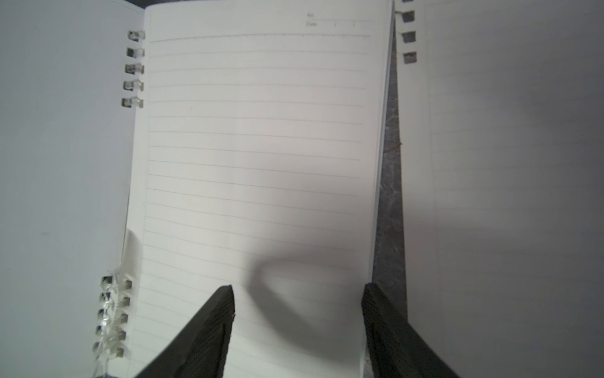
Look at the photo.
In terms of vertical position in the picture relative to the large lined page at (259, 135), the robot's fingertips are further down.
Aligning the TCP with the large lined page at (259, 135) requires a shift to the left.
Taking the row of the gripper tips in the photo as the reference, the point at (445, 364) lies below it.
